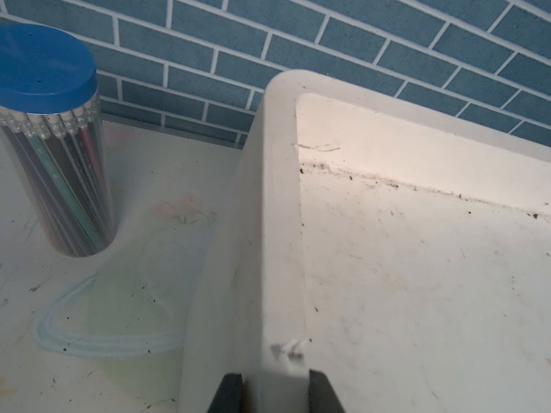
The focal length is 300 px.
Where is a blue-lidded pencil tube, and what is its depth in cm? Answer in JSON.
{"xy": [31, 66], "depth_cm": 19.0}
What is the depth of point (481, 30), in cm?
39.3
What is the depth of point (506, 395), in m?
0.136
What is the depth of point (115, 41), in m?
0.386
